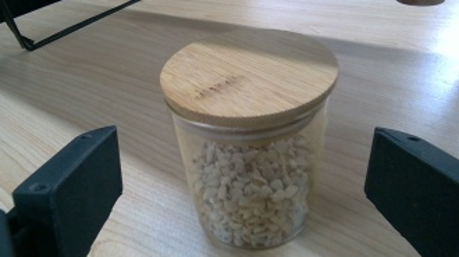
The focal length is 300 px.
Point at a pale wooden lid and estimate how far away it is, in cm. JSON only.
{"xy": [251, 77], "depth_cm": 11.0}
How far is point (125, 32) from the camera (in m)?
0.386
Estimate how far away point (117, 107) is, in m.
0.252
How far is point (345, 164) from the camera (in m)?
0.177
